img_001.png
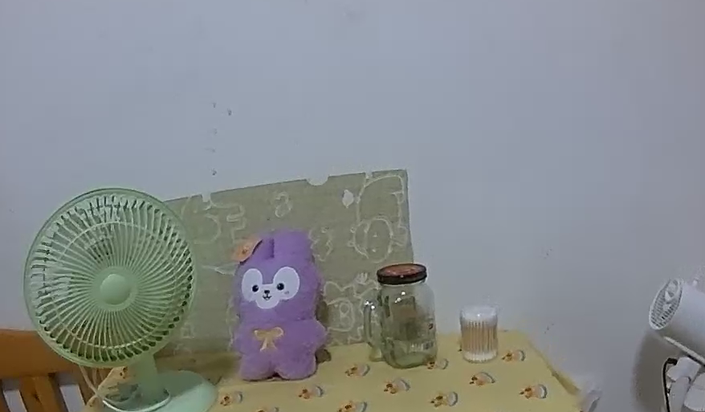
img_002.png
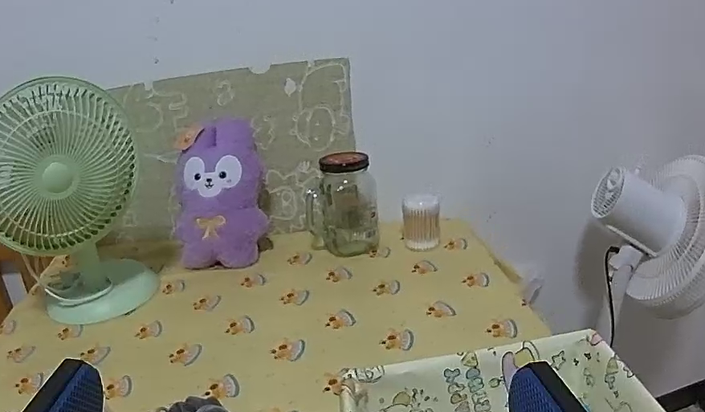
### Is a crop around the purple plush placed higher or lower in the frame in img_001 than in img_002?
lower

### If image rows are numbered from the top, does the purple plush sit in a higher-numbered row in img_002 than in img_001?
no

